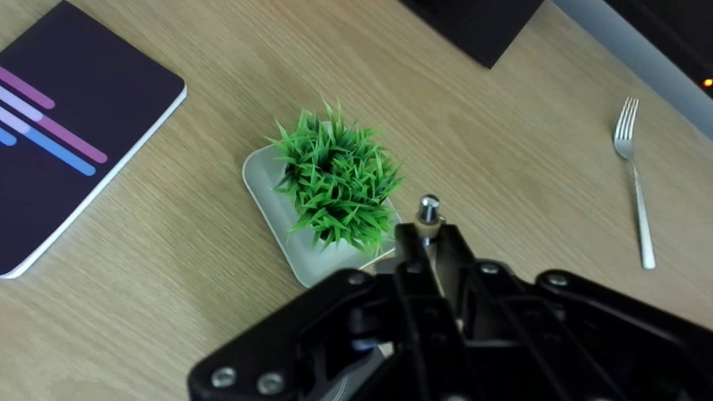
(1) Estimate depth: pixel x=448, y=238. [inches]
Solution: About 6.1 inches
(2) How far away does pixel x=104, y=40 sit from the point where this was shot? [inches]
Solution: About 13.9 inches
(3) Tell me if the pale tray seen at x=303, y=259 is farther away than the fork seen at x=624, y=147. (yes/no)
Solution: No
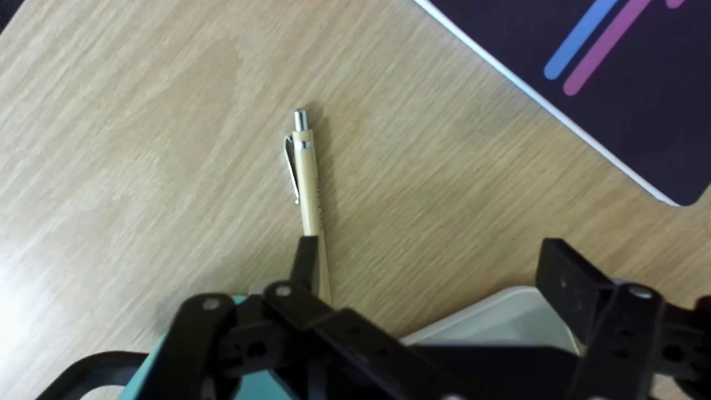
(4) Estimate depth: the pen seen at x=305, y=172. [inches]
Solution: About 8.5 inches
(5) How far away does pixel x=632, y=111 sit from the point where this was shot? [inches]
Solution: About 8.7 inches
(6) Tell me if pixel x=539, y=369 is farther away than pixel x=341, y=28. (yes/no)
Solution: No
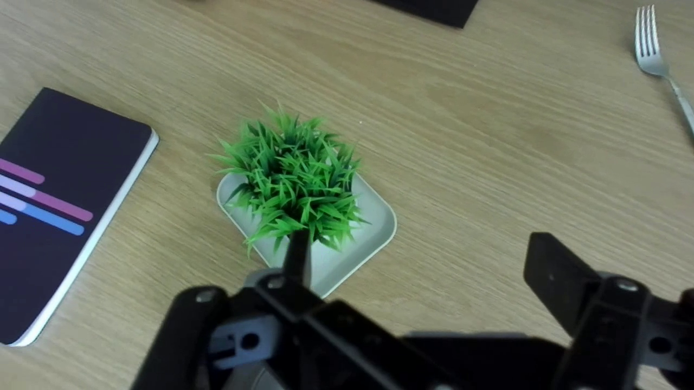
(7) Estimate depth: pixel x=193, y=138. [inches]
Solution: About 14.5 inches
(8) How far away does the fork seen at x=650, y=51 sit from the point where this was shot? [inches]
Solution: About 15.7 inches
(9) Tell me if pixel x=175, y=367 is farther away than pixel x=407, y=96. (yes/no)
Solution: No
